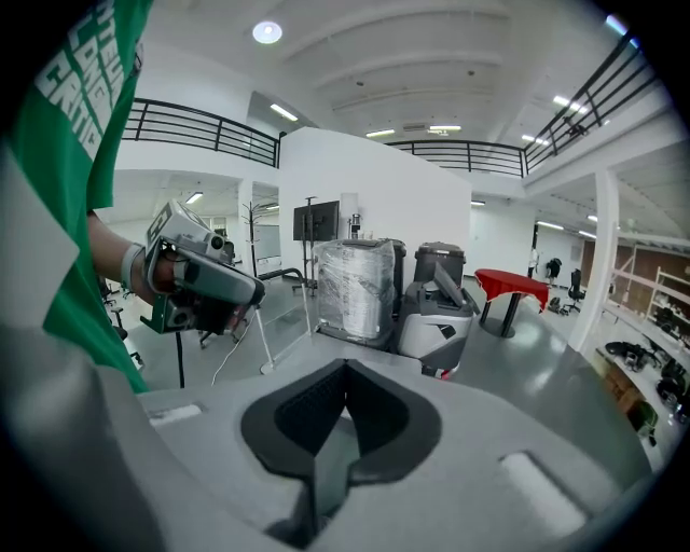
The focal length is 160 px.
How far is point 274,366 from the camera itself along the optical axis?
1.071 m

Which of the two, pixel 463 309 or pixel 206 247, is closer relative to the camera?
pixel 206 247

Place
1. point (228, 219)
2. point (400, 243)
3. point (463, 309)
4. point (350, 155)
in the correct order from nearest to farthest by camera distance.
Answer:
point (463, 309) < point (400, 243) < point (350, 155) < point (228, 219)

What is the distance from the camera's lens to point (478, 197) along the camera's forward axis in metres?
3.510

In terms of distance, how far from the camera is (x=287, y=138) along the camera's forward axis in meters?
3.144

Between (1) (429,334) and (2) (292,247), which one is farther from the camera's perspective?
(2) (292,247)

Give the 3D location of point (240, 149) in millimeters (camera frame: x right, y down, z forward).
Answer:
(-2296, -2937, 2633)

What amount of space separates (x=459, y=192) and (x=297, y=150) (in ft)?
11.480

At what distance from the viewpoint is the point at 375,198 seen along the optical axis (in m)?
2.587

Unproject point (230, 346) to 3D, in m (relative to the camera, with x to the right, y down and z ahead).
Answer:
(-1.253, 0.706, 1.493)

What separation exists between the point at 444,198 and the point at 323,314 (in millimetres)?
2413

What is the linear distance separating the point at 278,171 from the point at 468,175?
453.3 centimetres

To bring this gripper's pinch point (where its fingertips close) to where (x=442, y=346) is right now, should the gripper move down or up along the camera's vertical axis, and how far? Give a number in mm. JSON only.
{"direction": "down", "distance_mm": 432}

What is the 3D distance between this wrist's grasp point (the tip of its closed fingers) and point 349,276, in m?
1.236

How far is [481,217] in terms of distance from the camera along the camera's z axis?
12.321 ft

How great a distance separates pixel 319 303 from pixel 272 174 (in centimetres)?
364.8

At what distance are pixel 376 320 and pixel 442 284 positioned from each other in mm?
612

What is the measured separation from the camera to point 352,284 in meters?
1.341

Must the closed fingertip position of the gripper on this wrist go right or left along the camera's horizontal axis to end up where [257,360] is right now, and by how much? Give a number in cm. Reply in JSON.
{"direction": "left", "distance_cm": 83.3}

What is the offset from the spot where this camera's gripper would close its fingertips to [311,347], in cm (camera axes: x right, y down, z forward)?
(-28.5, 51.4, 122.4)

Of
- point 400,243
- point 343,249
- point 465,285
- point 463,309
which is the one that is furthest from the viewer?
point 465,285

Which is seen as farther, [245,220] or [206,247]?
[245,220]

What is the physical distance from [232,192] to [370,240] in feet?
16.561

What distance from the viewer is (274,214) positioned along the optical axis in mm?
6036

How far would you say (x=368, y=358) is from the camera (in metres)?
1.220

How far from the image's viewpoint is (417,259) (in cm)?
186.4

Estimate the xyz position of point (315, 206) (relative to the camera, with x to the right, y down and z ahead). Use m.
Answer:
(-0.540, -1.382, 2.783)
